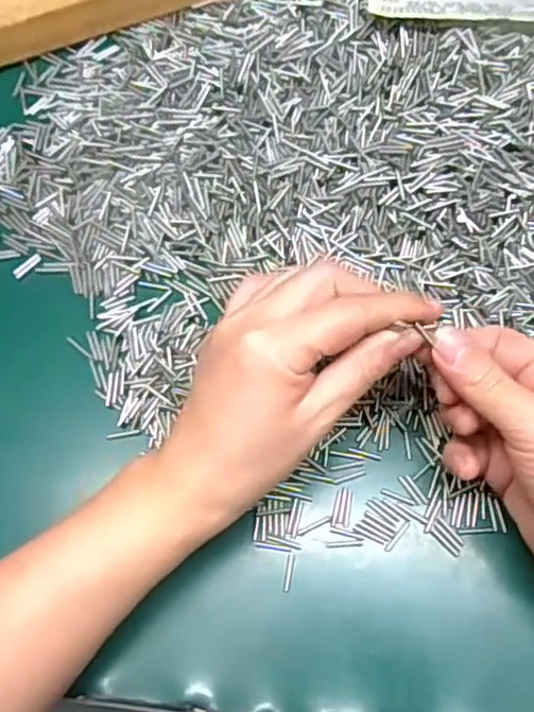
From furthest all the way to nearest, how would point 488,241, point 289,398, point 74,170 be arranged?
point 74,170
point 488,241
point 289,398

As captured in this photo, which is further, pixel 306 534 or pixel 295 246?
pixel 295 246

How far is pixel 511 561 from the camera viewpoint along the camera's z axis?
30.6cm

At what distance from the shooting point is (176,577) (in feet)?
1.044

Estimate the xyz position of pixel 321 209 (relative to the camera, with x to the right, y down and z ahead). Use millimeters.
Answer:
(31, -80, 373)

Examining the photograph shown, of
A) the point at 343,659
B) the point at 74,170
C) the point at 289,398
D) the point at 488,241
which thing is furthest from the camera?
the point at 74,170

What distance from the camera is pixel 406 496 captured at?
0.322m

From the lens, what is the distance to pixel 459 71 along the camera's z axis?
37.8 centimetres

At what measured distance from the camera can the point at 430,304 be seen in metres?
0.272

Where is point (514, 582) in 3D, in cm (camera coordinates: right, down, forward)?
(12.0, 10.9, 30.3)

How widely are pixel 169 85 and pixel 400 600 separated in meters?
0.313

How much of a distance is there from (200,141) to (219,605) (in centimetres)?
25.3

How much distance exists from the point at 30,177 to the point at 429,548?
30.2 cm

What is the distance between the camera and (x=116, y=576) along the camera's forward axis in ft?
0.871

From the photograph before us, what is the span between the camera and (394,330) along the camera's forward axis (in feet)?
0.874

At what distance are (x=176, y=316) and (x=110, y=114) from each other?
13.2 centimetres

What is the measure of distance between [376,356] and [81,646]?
17.1 cm

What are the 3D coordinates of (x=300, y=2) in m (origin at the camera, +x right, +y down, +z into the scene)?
(0.022, -0.211, 0.416)

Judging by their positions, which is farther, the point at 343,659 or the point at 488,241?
the point at 488,241

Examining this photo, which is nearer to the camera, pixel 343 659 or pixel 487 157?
pixel 343 659

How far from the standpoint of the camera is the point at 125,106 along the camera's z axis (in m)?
0.403

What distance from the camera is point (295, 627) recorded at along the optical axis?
0.310 metres

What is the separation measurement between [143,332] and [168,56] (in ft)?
0.561
